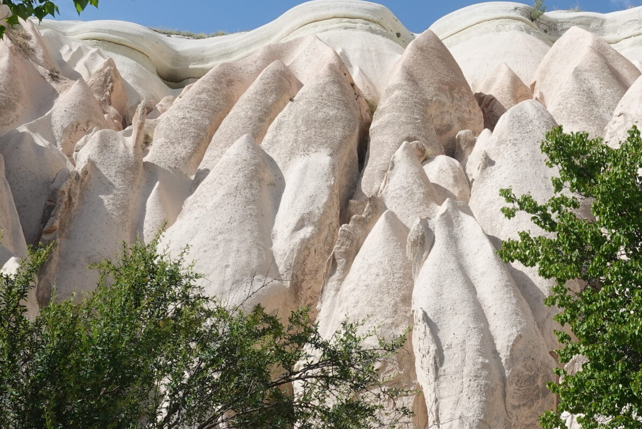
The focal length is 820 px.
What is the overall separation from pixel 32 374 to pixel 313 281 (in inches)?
518

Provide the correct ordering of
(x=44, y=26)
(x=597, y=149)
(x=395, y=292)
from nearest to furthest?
1. (x=597, y=149)
2. (x=395, y=292)
3. (x=44, y=26)

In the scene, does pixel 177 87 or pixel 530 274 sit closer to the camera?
pixel 530 274

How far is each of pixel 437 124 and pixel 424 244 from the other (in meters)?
8.84

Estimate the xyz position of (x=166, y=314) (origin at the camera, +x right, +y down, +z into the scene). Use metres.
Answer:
(-1.15, 0.75, 6.15)

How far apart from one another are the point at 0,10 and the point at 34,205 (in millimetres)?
9195

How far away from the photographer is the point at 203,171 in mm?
21133

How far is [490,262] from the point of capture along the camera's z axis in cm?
1437

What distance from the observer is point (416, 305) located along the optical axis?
13912 mm

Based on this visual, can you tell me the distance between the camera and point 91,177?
761 inches

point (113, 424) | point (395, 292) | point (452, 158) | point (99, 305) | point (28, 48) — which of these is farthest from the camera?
point (28, 48)

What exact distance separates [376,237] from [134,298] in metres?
10.2

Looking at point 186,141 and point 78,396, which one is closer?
point 78,396

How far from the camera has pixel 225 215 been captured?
1792 cm

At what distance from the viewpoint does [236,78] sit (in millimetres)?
25330

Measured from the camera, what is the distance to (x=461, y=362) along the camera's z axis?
1308 cm

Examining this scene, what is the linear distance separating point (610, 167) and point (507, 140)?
31.7ft

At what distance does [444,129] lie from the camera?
23.3 meters

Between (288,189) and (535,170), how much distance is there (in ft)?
18.8

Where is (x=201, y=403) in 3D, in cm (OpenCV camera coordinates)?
(-78, 125, 536)

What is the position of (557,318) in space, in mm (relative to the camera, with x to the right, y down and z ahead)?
(2847, 1253, 9623)

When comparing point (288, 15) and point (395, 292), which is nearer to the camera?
point (395, 292)

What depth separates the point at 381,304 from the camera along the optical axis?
14.8 metres
